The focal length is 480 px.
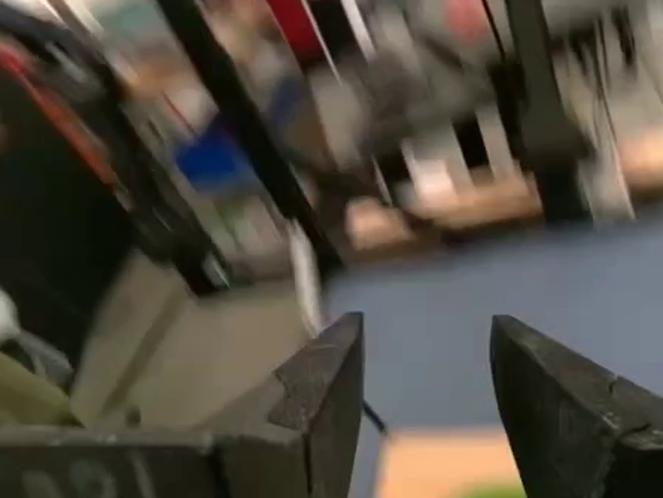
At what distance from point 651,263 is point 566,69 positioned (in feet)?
0.84

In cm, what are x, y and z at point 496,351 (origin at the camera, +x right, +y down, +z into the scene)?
(3.4, 2.1, 9.6)

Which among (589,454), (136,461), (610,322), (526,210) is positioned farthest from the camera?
(526,210)

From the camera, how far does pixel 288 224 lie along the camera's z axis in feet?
2.45

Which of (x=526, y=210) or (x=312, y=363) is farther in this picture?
(x=526, y=210)

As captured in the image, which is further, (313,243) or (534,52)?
(313,243)

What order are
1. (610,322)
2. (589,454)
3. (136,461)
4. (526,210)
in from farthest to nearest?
(526,210)
(610,322)
(589,454)
(136,461)

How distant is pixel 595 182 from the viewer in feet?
2.04

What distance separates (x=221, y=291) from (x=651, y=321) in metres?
0.70

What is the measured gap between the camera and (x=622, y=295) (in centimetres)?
51.2

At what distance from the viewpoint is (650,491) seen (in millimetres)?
49

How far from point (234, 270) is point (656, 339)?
0.66 meters

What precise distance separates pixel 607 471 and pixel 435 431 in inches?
18.68

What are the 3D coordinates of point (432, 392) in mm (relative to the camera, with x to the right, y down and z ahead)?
(115, 162, 535)

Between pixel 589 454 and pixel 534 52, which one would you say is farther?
pixel 534 52

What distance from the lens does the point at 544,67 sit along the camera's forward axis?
536 mm

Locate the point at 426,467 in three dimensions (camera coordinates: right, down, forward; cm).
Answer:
(8.4, 19.2, 41.6)

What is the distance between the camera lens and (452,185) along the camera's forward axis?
31.80 inches

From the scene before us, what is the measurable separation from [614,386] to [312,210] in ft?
2.22

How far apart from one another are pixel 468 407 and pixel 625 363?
0.541 feet

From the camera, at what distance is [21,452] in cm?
3.7

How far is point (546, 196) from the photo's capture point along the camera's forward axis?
64.0 cm

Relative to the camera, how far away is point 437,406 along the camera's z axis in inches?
20.42
